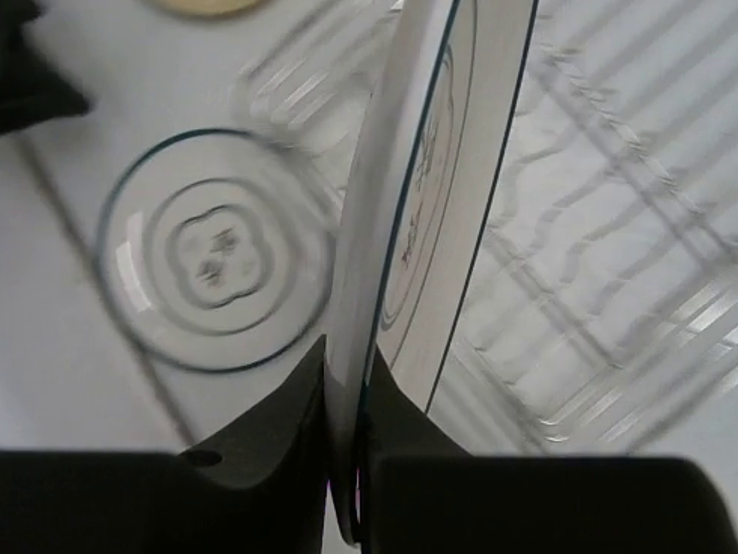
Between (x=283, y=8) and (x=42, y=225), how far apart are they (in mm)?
252

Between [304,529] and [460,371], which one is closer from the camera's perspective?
[304,529]

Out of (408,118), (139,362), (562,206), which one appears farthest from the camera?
(139,362)

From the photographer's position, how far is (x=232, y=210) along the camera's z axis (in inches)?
17.54

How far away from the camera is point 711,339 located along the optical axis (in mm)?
420

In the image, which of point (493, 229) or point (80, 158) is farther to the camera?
point (80, 158)

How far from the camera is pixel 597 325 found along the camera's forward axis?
1.399 feet

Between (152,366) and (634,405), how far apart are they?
36.4 cm

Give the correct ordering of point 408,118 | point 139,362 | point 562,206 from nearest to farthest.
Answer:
point 408,118, point 562,206, point 139,362

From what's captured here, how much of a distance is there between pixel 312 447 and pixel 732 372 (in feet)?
1.401

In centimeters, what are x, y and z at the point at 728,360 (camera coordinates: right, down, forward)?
(25.9, 6.0, 41.9)

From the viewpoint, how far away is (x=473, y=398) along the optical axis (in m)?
0.436

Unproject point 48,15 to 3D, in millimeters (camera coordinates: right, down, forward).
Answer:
(-252, -206, 463)

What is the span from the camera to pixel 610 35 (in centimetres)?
42.7

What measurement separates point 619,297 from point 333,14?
0.977ft

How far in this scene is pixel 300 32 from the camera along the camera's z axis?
0.445 m

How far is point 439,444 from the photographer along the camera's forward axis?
8.2 cm

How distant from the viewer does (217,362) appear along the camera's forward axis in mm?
449

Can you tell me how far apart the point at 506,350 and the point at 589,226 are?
10.8 centimetres

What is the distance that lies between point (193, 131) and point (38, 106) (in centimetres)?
11.7

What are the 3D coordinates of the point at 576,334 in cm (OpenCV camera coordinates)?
(15.1, 4.2, 42.8)

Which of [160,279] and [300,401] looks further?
[160,279]

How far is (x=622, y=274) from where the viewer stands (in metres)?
0.425
